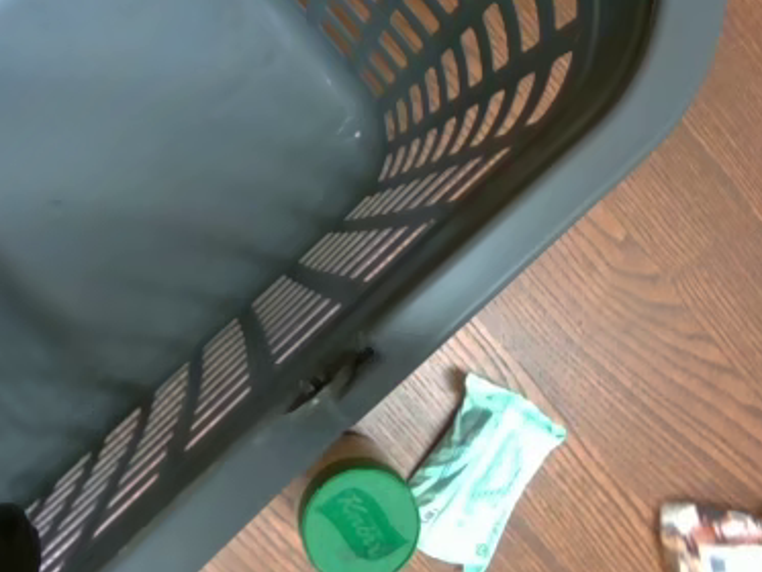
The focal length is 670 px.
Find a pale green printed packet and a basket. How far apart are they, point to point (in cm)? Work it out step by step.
Pale green printed packet: at (481, 466), depth ≈ 43.0 cm
Basket: at (154, 174), depth ≈ 40.8 cm
Gap across the image ≈ 27.5 cm
Depth gap = 43.0 − 40.8 = 2.2 cm
Straight-line distance = √(gap across the image² + depth gap²) = √(27.5² + 2.2²) = 27.6 cm
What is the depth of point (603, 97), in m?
0.176
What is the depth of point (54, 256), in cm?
39.9
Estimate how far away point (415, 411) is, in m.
0.450
